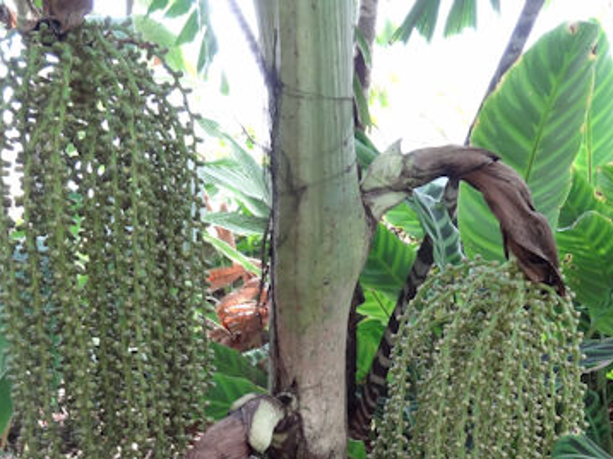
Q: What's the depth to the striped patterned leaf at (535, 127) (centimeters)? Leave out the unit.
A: 196.2
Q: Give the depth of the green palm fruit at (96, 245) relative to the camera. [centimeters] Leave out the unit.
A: 152.9
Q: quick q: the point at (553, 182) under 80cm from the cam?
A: no
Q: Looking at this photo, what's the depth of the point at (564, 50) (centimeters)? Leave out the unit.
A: 183.6
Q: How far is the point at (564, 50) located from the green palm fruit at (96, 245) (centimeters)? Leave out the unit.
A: 93.4
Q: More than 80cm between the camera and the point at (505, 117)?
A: yes
